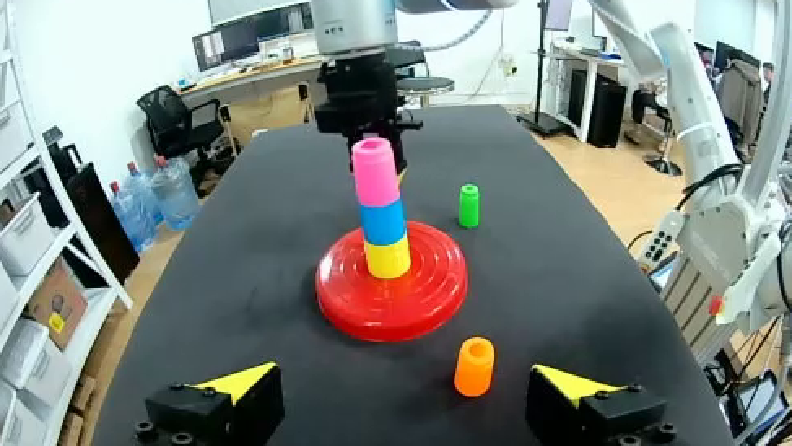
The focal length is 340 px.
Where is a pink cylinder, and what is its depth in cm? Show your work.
Location: (378, 189)
Endpoints: (369, 138), (380, 205)
Size in pixels = sqrt((380 - 369)^2 + (205 - 138)^2) = 68 px
True size ≈ 6.2 cm
Depth = focal length * true size / size in pixels = 340 * 6.2 / 68 = 31.0 cm
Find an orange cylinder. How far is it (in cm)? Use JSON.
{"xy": [475, 363], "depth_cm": 25.0}
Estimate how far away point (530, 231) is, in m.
0.447
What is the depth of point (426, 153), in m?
0.650
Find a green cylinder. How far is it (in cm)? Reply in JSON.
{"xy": [469, 192], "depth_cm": 44.1}
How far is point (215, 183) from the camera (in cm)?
226.0
